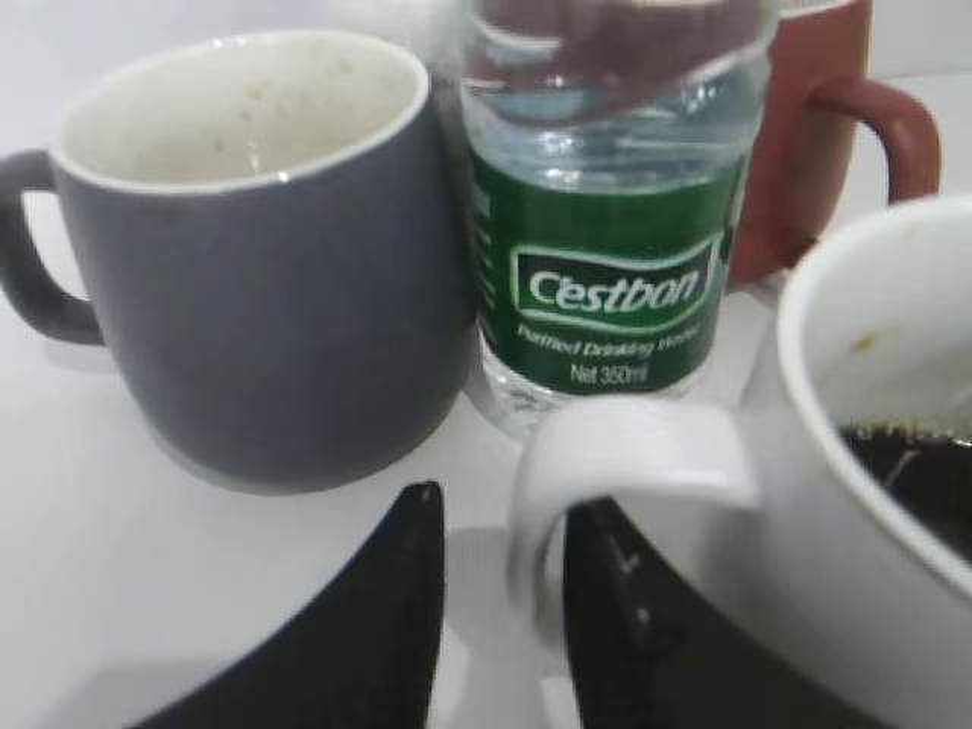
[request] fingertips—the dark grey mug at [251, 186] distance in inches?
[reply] 2.9
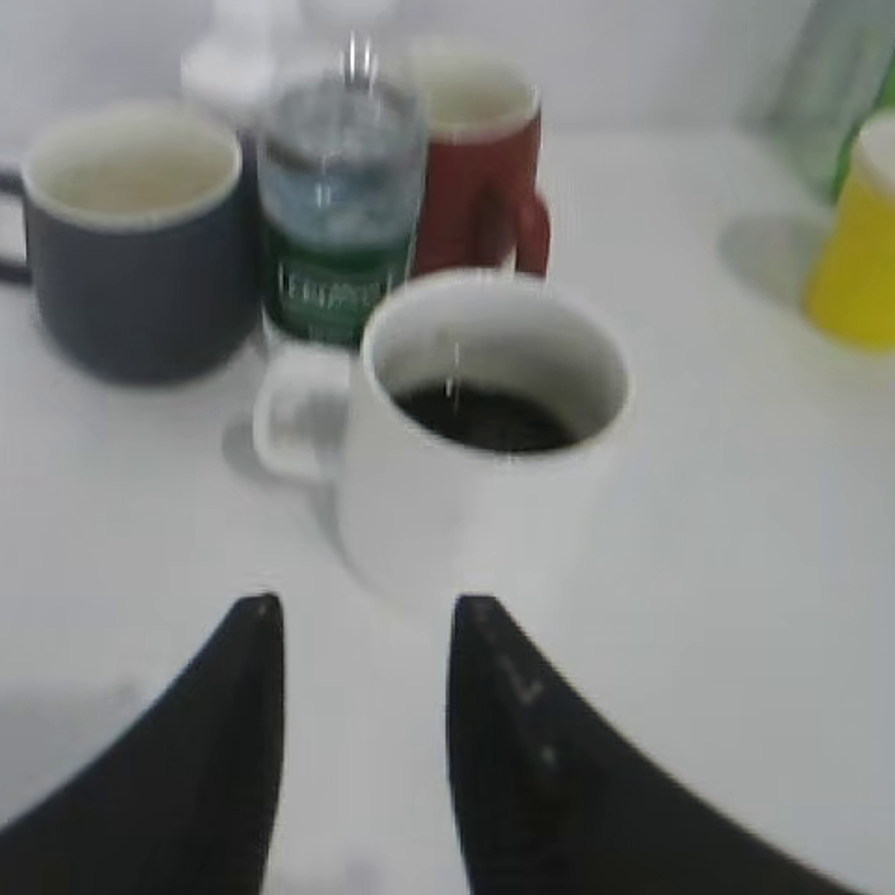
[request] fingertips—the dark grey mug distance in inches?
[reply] 9.1
